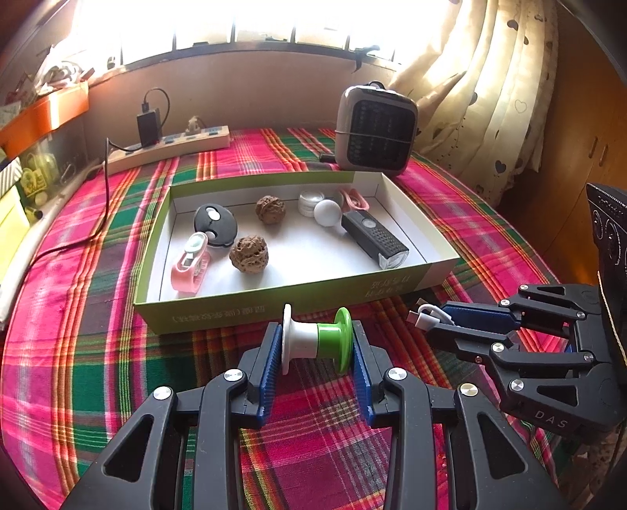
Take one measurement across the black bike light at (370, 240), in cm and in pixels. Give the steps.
Actual span ≈ 2.9 cm
Edge pixels: (362, 249), (385, 226)
Apparent span = √((385 − 362)² + (249 − 226)²) = 33 px
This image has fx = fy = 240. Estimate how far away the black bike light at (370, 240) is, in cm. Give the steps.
Depth = focal length × actual span / apparent span = 240 × 2.9 / 33 = 21.1 cm
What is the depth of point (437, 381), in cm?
13.7
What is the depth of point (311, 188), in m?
0.255
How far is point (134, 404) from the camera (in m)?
0.101
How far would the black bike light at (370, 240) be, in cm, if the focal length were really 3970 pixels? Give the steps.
Depth = focal length × actual span / apparent span = 3970 × 2.9 / 33 = 348.9 cm
